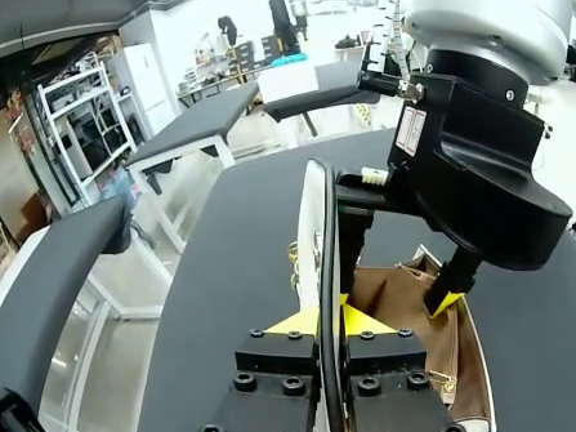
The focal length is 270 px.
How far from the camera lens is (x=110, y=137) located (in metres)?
3.287

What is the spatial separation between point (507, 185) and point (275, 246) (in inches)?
16.25

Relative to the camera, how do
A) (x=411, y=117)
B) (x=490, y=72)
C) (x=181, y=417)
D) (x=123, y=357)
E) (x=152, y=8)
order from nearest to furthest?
(x=490, y=72) → (x=411, y=117) → (x=181, y=417) → (x=123, y=357) → (x=152, y=8)

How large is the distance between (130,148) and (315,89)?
3416mm

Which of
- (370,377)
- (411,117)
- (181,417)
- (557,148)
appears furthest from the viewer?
(557,148)

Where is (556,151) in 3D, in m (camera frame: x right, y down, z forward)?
(2.349, -0.582, 1.488)

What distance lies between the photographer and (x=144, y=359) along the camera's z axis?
1245mm

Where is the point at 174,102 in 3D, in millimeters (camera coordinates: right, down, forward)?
(-2305, -2182, 4734)

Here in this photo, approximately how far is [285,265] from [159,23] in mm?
5948

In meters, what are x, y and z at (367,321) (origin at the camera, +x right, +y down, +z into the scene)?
(0.029, 0.041, 0.095)

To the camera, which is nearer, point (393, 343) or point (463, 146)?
point (393, 343)

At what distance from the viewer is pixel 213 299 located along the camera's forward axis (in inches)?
16.36

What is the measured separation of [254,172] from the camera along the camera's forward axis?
29.20 inches

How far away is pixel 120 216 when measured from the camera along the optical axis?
3.146ft

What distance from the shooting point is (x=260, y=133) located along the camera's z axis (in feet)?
12.159

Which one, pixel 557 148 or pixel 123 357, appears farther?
pixel 557 148

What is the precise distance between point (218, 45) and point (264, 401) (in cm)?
576.7

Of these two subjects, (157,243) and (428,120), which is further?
(157,243)

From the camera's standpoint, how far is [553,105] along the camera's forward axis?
1.813 m

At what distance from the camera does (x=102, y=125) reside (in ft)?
10.364

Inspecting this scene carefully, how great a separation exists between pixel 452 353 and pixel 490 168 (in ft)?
0.624

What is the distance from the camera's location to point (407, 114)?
0.461 ft

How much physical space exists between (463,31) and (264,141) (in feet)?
11.239
